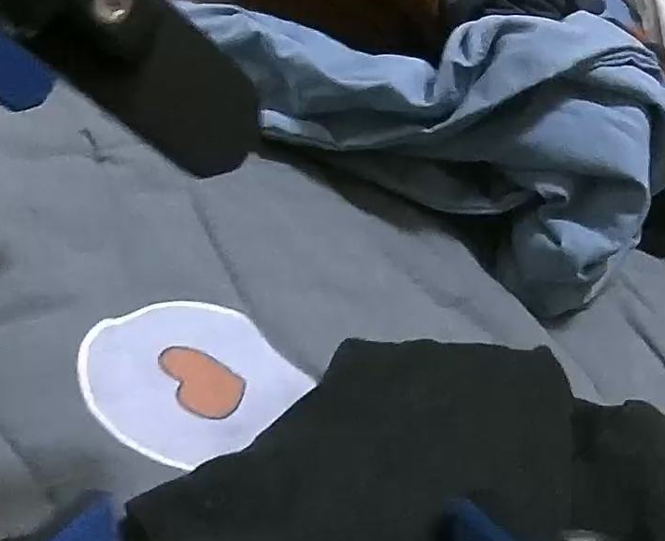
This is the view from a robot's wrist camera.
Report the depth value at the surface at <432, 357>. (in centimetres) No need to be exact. Estimated at 22 cm.
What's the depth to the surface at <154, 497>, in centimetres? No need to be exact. It's 15 cm away.
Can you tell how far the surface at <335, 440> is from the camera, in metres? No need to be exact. Close to 0.18 m.
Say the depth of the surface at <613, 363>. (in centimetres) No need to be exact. It's roughly 31 cm from the lens.
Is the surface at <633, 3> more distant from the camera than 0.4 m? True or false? true
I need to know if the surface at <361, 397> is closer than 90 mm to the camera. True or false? false
